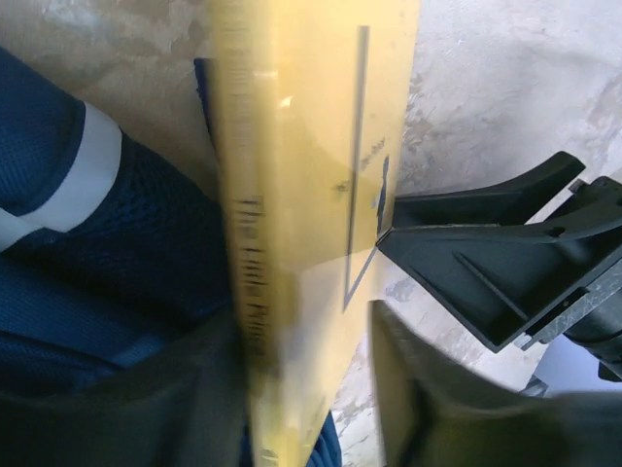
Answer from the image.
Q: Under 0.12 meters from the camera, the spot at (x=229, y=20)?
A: yep
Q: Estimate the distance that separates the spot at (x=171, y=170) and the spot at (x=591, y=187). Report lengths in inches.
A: approx. 8.7 inches
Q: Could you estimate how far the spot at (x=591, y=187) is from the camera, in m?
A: approx. 0.225 meters
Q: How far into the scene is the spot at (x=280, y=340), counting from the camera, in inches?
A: approx. 4.3 inches
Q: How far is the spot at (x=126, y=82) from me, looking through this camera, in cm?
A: approx. 15.5 centimeters
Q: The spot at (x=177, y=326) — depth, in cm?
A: approx. 15.2 centimeters
